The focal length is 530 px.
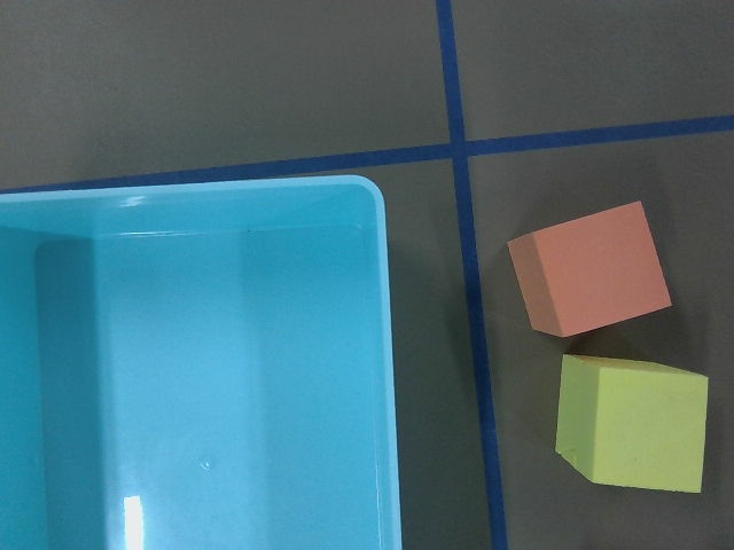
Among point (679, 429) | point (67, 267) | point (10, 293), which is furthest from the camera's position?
point (67, 267)

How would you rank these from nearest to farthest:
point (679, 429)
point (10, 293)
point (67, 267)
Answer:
point (679, 429)
point (10, 293)
point (67, 267)

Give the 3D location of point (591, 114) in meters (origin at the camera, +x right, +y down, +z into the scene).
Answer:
(0.149, -0.109, 0.354)

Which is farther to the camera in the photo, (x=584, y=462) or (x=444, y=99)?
(x=444, y=99)

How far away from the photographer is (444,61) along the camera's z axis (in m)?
0.356

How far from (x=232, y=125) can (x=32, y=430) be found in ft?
0.790

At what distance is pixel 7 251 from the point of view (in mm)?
333

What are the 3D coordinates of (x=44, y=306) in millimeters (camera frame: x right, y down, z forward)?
(-217, 20, 358)

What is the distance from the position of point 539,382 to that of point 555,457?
2.02 inches

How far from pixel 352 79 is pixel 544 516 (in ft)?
1.043

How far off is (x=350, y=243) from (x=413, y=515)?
0.186 meters

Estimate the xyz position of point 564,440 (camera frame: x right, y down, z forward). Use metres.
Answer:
(0.126, 0.104, 0.340)

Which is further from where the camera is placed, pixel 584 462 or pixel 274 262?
pixel 274 262

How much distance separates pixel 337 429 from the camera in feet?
1.161

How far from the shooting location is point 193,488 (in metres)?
0.355

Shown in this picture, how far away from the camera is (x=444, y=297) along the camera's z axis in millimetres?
355

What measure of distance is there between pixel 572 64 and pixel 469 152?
90 mm

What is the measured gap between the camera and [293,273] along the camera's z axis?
0.355 m

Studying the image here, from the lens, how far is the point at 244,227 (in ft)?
1.154

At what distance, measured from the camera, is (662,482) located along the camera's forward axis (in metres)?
0.292

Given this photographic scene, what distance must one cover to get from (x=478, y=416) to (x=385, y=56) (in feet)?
0.815

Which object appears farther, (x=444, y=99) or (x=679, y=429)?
(x=444, y=99)

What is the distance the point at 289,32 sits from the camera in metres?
0.358
